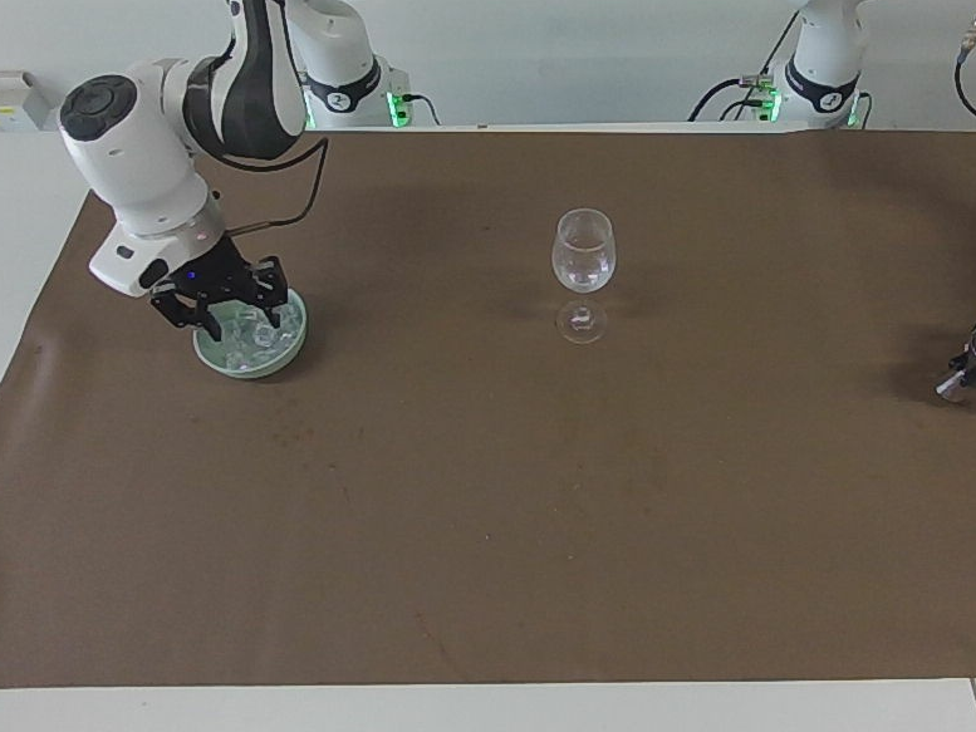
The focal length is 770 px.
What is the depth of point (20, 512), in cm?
87.2
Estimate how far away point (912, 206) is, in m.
1.17
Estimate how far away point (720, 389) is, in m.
0.98
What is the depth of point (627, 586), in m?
0.84
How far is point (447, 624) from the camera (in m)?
0.81
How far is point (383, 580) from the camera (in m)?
0.84
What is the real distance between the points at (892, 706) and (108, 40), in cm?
198.6
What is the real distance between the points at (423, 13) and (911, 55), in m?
1.20
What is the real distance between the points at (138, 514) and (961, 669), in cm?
90.8
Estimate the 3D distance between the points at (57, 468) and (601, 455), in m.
0.64
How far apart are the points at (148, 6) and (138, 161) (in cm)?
128.8
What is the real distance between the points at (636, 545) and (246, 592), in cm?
42.4
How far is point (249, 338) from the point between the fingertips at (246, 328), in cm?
4.1
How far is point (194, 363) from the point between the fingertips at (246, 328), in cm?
9.2
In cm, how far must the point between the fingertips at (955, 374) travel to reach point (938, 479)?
12.5
